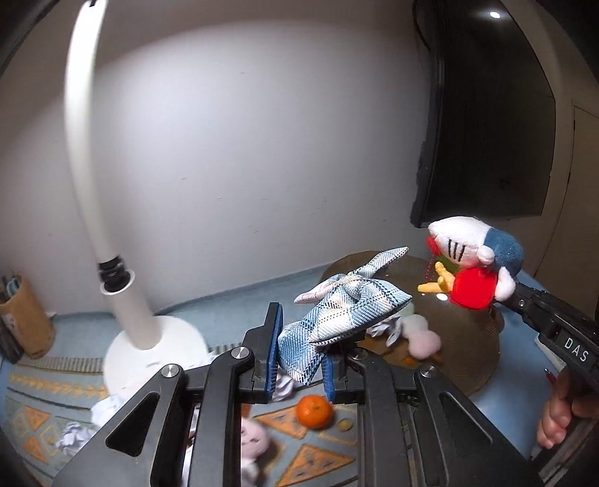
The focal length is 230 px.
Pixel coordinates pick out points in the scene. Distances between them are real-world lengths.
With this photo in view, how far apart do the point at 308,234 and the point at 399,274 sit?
6.38 inches

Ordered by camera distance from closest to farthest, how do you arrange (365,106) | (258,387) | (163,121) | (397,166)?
(258,387), (163,121), (365,106), (397,166)

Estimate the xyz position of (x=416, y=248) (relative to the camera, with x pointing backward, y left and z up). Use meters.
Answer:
(-0.468, -0.266, 0.001)

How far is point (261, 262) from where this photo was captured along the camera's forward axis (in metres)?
0.342

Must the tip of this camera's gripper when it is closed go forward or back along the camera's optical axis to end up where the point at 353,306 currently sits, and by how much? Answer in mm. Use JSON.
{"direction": "back", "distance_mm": 54}

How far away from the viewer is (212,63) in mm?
185

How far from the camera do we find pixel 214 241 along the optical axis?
298 millimetres

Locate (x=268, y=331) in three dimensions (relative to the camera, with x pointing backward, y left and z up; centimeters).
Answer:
(-9.2, 1.2, -3.4)

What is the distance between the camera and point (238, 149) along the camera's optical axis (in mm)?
251

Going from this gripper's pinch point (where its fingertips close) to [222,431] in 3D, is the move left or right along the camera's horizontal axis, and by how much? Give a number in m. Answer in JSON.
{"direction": "left", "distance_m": 0.018}

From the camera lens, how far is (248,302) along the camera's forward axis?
0.343 metres

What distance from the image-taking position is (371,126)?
0.296m

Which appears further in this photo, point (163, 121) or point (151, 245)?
point (151, 245)

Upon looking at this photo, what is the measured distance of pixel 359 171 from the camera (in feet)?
1.071

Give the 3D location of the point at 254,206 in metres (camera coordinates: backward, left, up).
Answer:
(-0.295, 0.056, 0.057)

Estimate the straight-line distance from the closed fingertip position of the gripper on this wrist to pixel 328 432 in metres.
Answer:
0.172

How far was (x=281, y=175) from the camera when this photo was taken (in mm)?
288

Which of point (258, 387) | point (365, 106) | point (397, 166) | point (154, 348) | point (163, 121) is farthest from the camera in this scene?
point (397, 166)

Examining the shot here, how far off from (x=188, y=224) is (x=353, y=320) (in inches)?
10.24

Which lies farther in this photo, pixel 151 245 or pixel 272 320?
pixel 151 245

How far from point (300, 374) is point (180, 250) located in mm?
265

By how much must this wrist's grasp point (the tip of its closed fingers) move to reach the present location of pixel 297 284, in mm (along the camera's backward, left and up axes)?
(-240, -2, -21)

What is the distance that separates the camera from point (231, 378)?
0.063 metres

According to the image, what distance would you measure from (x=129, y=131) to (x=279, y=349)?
0.273 metres

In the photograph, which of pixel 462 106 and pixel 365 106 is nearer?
pixel 462 106

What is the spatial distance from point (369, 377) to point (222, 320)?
0.939ft

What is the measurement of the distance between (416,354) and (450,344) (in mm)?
74
